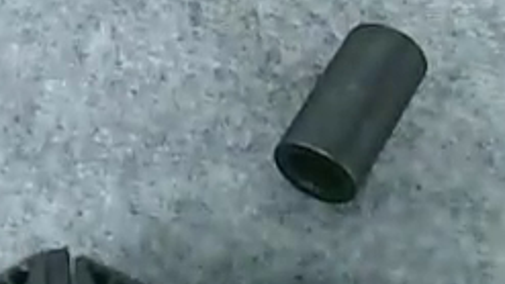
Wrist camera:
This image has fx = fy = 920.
**Question:** The loose sleeve at pixel (354, 113) width (cm)?
**Answer:** About 1.7 cm

**Question:** Measure longest side of the loose sleeve at pixel (354, 113). Report lengths in cm.
**Answer:** About 3.8 cm

**Question:** What is the distance between the camera and the loose sleeve at pixel (354, 113) (cm)?
**Answer:** About 17.8 cm

